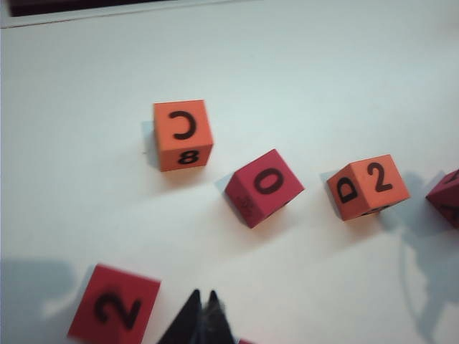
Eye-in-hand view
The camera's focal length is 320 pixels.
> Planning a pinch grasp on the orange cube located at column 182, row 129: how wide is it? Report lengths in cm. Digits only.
5.2
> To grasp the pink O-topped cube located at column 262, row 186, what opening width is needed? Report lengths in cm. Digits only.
6.8
